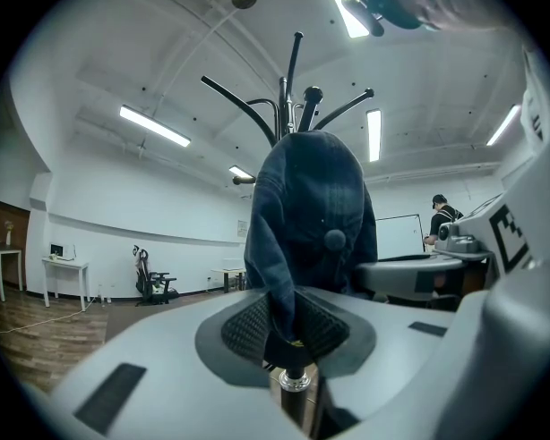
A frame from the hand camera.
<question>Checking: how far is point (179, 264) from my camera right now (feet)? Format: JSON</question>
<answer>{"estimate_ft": 8.8}</answer>
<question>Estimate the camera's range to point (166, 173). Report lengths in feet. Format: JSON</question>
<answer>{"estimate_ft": 8.3}</answer>
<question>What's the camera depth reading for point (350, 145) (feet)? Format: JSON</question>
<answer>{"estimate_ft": 8.3}</answer>
